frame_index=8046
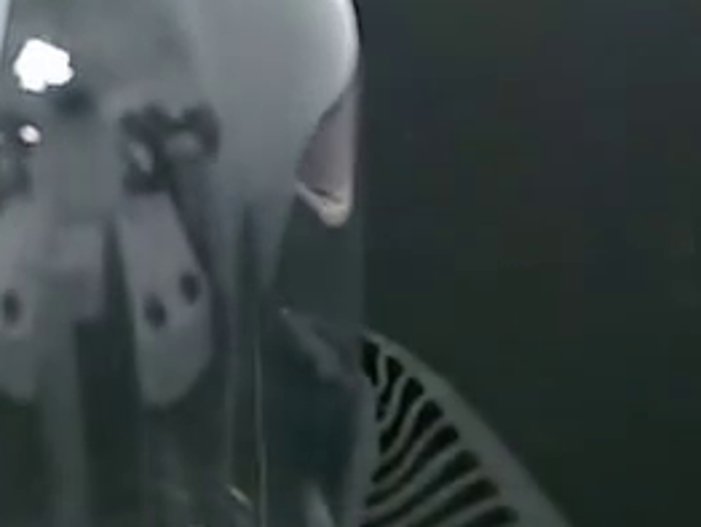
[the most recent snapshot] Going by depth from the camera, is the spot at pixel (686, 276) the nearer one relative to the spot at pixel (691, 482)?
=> no
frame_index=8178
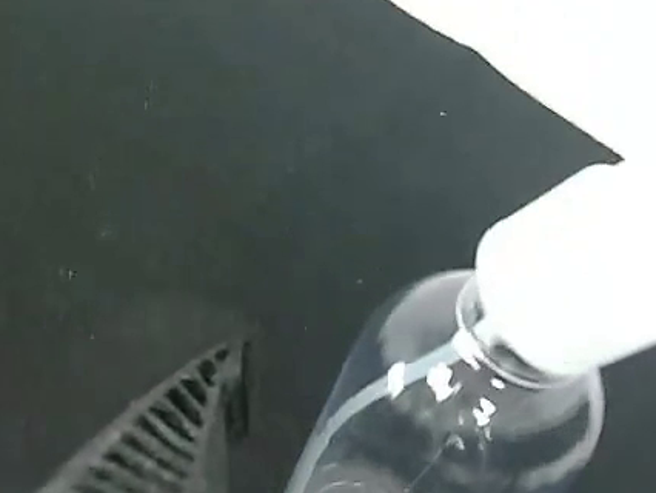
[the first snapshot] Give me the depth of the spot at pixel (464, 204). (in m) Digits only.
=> 0.229
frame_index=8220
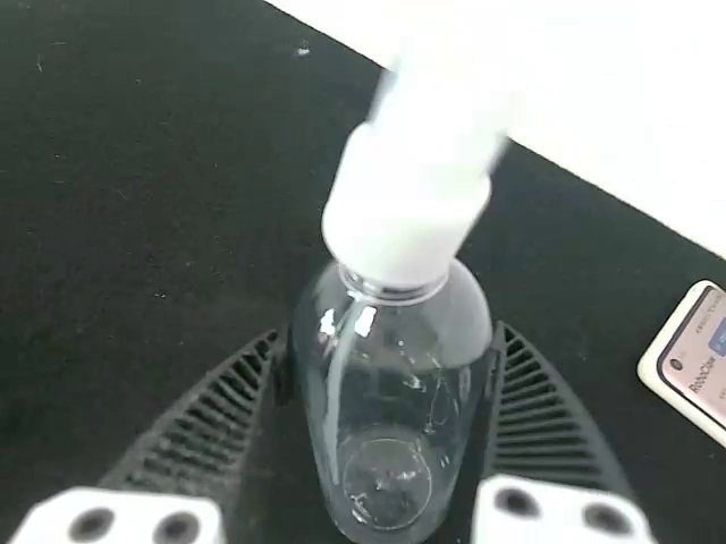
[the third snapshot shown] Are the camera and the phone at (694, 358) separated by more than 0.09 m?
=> yes
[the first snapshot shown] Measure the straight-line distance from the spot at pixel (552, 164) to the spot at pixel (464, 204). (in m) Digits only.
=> 0.021
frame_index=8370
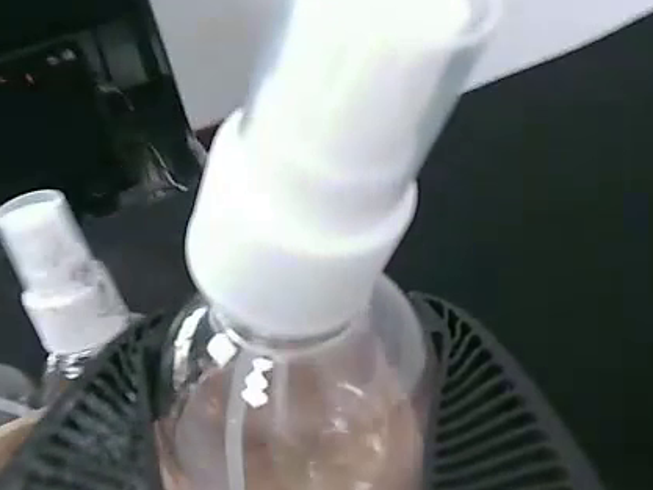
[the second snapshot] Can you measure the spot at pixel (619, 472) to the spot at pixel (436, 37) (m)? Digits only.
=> 0.196
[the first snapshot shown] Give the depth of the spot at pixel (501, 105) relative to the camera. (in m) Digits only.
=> 0.251
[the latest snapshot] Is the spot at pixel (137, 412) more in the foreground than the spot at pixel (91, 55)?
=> yes
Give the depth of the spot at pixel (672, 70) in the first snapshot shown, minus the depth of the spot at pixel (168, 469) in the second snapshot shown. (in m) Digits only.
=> 0.164
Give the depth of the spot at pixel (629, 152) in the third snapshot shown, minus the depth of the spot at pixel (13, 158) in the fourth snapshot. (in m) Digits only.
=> -1.358
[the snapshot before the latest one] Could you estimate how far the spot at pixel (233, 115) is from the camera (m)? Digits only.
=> 0.270
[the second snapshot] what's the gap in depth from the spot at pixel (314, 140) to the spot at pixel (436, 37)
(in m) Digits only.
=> 0.054
